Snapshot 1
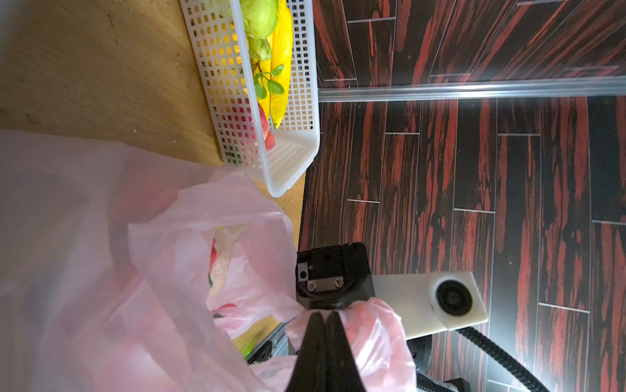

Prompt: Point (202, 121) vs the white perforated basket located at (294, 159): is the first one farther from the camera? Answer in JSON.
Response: {"value": false}

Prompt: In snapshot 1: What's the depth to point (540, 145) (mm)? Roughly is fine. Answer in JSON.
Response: {"value_mm": 643}

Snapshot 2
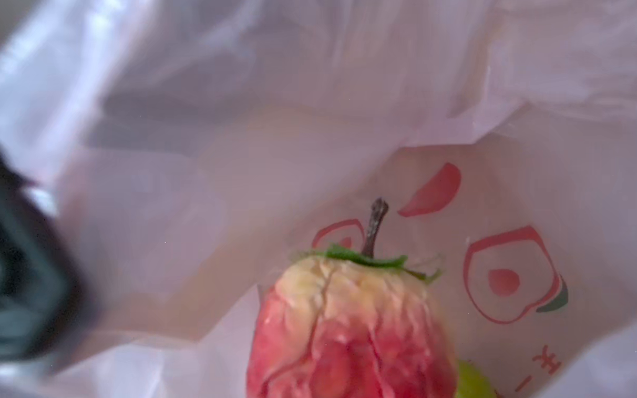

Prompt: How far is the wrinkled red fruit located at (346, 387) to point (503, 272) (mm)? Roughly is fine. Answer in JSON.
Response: {"value_mm": 187}

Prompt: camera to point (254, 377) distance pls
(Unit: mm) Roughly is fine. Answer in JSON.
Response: {"value_mm": 63}

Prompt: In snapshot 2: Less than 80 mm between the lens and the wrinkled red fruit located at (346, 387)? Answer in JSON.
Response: {"value": true}

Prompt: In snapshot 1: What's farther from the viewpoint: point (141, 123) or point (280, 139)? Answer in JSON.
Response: {"value": "point (280, 139)"}

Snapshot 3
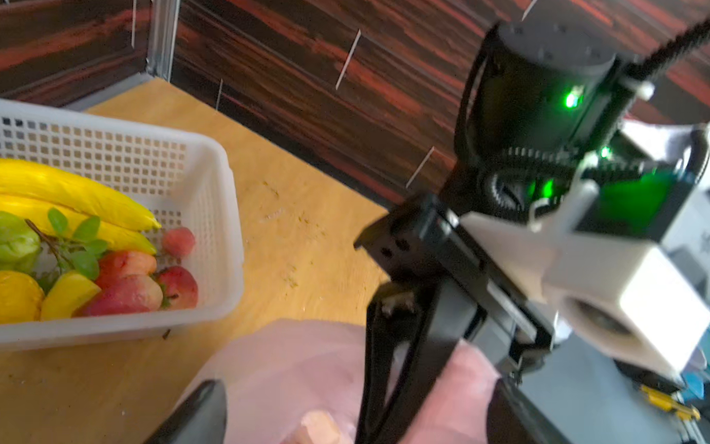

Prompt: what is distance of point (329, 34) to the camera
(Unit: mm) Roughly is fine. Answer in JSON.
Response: {"value_mm": 613}

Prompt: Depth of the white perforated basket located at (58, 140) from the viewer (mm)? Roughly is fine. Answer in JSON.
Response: {"value_mm": 407}

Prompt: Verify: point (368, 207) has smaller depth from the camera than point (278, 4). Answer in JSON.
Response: {"value": false}

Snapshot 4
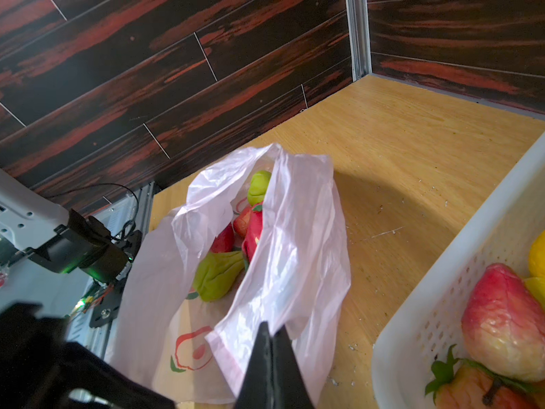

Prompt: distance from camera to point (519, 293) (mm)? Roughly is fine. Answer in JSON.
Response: {"value_mm": 158}

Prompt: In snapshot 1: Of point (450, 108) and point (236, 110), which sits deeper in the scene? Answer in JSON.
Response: {"value": "point (450, 108)"}

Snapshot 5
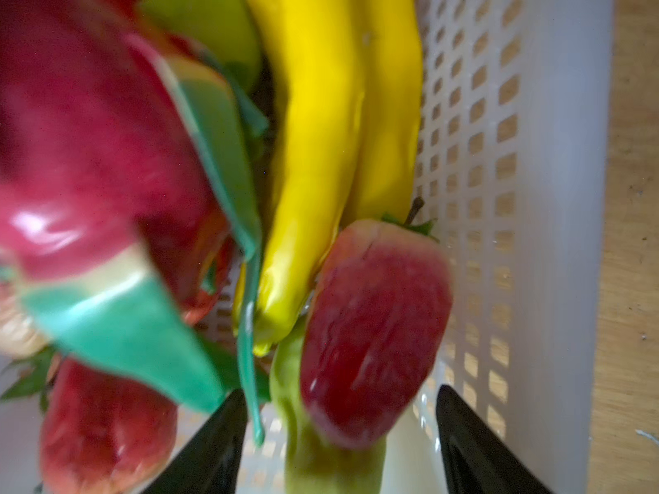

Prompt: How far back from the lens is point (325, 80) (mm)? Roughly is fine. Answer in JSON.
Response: {"value_mm": 95}

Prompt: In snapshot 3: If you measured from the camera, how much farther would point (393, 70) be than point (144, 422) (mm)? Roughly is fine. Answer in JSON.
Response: {"value_mm": 277}

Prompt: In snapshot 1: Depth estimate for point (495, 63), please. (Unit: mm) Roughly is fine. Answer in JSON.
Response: {"value_mm": 585}

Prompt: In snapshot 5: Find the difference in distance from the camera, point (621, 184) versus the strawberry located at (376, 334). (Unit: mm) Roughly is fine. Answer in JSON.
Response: {"value_mm": 68}

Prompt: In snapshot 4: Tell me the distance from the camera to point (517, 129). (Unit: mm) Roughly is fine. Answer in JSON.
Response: {"value_mm": 351}

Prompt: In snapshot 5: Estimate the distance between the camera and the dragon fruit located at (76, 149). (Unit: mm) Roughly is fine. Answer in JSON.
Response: {"value_mm": 67}

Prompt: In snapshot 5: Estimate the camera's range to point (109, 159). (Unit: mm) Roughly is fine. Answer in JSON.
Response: {"value_mm": 70}

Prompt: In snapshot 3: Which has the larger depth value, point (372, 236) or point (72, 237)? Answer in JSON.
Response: {"value": "point (72, 237)"}

